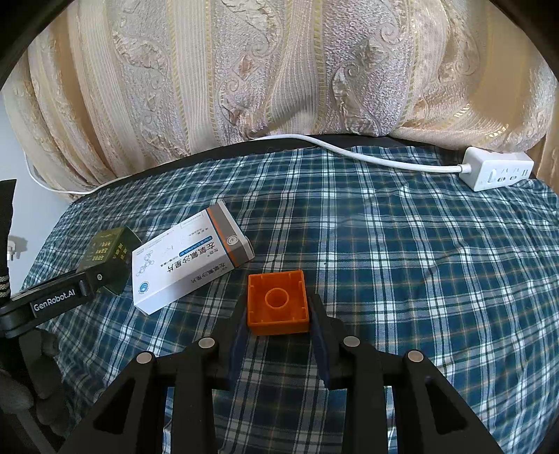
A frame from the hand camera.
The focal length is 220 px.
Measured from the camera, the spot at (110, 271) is 14.4 cm away.
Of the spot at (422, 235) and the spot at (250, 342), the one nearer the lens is the spot at (250, 342).
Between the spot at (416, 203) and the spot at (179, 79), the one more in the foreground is the spot at (416, 203).
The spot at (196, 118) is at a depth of 27.2 cm.
